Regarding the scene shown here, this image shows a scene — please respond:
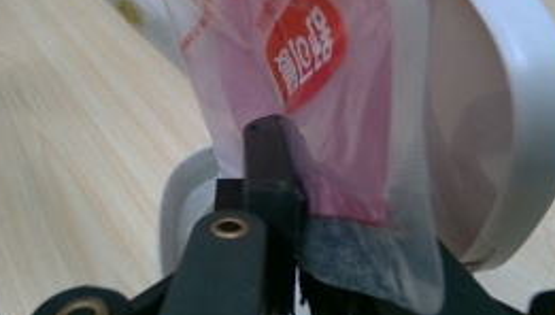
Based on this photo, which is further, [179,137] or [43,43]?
[43,43]

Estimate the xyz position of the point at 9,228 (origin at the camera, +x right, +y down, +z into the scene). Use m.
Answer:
(-0.178, 0.048, 0.297)

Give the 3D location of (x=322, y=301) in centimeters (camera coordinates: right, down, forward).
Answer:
(0.8, 2.5, 8.3)

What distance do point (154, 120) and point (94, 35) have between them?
0.465 feet

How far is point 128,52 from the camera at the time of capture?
1.291ft

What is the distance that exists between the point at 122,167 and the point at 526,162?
0.28m

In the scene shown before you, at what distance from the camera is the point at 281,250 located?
8.4 centimetres

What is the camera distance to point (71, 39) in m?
0.42

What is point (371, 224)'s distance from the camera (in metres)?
0.07

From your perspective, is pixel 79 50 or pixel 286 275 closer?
pixel 286 275

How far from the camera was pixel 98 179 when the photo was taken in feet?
1.02

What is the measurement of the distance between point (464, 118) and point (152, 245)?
0.21 m

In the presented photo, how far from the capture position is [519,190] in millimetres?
88

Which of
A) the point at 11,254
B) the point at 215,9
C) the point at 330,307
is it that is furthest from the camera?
the point at 11,254

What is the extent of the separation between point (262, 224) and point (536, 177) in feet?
0.17

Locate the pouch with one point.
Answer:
(294,30)

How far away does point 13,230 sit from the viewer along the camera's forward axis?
29.5cm

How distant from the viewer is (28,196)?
31.1cm
